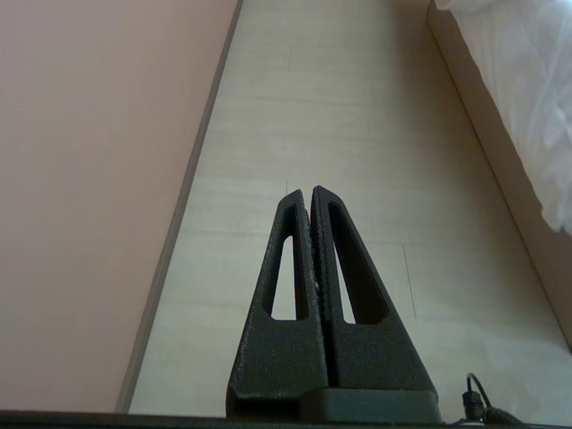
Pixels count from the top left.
Input: Judging by depth only, is the point at <241, 196> nearer to the viewer than the point at <158, 386>?
Output: Nope
Input: Judging by depth only, is the point at <381, 75> nearer to the viewer than the point at <205, 182>?
Output: Nope
Input: Compute the depth of the point at <546, 329> in camera coordinates. Use cm. No need to be exact.
Output: Approximately 83 centimeters
